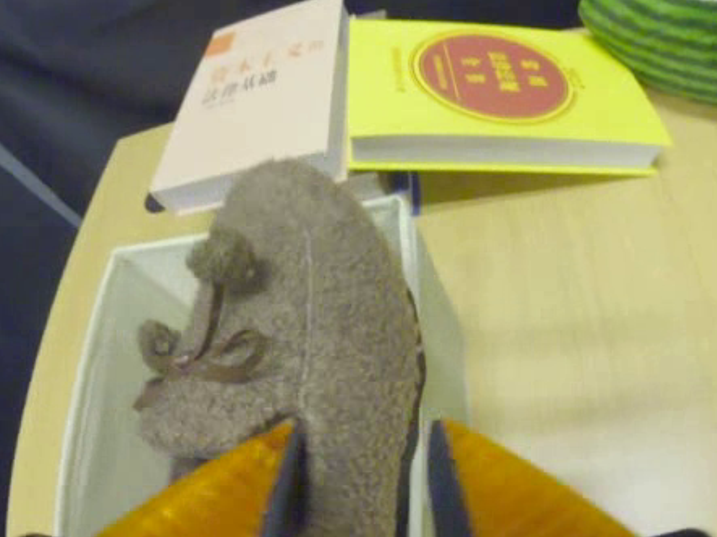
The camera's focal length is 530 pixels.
Determine the distance from the open white storage box @ column 104, row 393 to the surface at column 107, row 7.
Looks like 0.603 m.
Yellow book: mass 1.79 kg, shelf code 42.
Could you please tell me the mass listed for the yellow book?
The listed mass of the yellow book is 1.79 kg.
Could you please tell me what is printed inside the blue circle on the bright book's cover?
The circle on that cover is actually red rather than blue, and it has small yellow characters inside it.
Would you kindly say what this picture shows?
The picture shows a fuzzy brown item with a bow and pom-poms in an open pale box, with two books and a green striped object behind it on a light wooden table.
Estimate the distance between the camera and the surface at column 479, row 16.
Close to 0.584 m.
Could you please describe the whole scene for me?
A light wooden tabletop holds an open whitish box with a fuzzy grey-brown item inside, decorated with a bow and pom-poms. Behind the box lie a pale book and a bright yellow one, with a dark green striped object at the top right corner. Blurry orange gripper fingers reach in from the bottom edge, and the area beyond the table is dark.
Of the surface at column 640, row 269 and the open white storage box @ column 104, row 393, which is a longer way from the camera?
The surface at column 640, row 269 is farther.
